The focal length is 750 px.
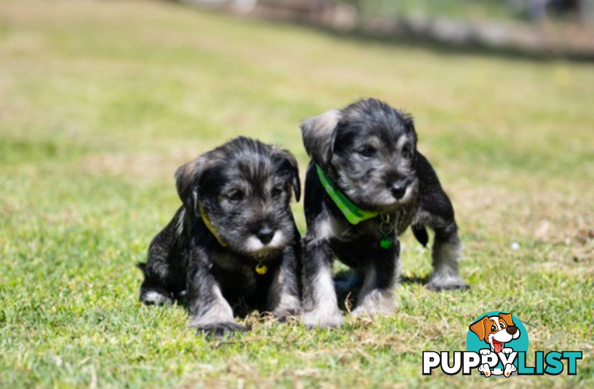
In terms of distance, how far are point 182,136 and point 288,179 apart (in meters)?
9.34

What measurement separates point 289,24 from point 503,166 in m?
20.6

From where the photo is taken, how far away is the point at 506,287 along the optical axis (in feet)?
21.6

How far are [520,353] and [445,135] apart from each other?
10697 mm

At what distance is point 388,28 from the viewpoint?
3231cm

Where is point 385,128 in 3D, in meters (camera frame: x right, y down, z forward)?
(0.67, -0.50, 5.70)

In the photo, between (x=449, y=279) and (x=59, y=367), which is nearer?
(x=59, y=367)

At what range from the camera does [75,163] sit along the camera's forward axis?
40.8 ft

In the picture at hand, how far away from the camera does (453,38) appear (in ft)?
101

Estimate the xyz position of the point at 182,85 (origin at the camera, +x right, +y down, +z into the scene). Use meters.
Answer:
(-2.86, -2.73, 18.72)

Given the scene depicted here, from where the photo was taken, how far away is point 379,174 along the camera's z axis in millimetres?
5527

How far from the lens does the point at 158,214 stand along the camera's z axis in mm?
9258

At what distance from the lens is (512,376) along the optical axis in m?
4.54

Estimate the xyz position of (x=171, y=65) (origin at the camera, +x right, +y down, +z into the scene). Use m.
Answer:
(-3.57, -3.68, 21.31)

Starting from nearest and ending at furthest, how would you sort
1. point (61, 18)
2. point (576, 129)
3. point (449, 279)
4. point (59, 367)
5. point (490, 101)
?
point (59, 367) → point (449, 279) → point (576, 129) → point (490, 101) → point (61, 18)

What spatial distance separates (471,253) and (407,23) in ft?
84.1

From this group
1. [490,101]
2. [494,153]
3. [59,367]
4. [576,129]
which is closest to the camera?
[59,367]

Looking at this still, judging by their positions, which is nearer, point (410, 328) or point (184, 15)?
point (410, 328)

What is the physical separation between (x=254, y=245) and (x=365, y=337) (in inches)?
39.8

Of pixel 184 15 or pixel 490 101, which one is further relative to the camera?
pixel 184 15

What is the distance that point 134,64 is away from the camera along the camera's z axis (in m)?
21.1

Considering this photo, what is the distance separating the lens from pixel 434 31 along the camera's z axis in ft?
104

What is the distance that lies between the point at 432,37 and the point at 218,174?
2693cm
